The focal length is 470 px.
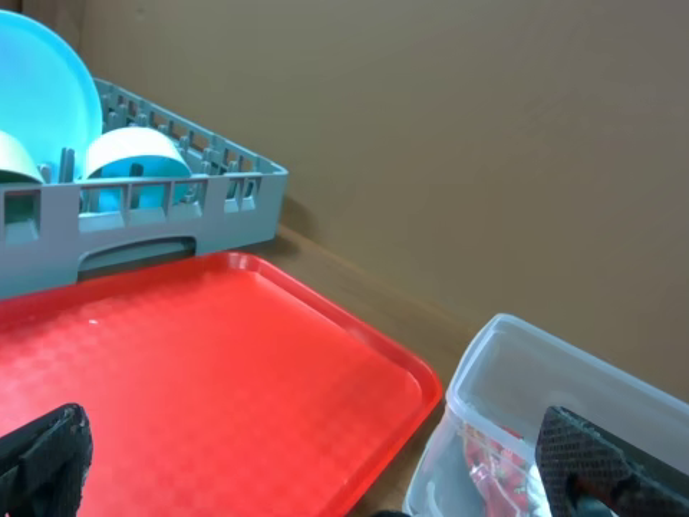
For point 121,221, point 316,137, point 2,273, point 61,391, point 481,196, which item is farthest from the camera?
point 316,137

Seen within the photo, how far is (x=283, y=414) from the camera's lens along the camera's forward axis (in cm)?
36.7

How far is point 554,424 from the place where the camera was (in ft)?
0.30

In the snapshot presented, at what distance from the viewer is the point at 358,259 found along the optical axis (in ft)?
2.28

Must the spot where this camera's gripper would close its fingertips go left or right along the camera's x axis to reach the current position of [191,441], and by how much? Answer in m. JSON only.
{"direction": "left", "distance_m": 0.099}

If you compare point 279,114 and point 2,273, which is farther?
point 279,114

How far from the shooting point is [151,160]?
0.46m

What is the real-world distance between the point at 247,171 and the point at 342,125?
156 millimetres

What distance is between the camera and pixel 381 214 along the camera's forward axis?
2.177 ft

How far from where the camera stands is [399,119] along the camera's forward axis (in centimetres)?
62.3

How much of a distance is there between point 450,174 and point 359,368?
0.944ft

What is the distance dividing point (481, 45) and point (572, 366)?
37.9cm

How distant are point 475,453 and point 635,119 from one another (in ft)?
1.28

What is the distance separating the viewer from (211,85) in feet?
2.50

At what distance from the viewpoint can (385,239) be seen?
66.7 centimetres

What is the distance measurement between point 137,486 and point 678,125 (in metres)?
0.58

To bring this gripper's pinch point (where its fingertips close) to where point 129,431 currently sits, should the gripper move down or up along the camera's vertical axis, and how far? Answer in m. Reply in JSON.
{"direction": "down", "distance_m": 0.081}

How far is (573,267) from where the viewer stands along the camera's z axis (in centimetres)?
56.0

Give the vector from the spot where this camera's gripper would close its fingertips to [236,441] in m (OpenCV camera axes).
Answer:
(-0.071, 0.095, 0.231)

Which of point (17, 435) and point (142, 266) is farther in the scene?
point (142, 266)

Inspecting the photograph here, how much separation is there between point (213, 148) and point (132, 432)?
50.7 centimetres

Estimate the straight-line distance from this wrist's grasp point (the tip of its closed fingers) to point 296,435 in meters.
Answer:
0.28

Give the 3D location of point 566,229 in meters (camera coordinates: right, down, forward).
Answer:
(0.257, -0.035, 0.557)

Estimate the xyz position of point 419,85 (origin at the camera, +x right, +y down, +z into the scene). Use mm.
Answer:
(96, -222, 602)

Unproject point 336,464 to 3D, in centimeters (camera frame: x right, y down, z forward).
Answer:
(-0.6, 15.0, 33.9)

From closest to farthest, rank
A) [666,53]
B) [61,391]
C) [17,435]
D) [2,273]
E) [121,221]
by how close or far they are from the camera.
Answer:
[17,435], [61,391], [2,273], [121,221], [666,53]
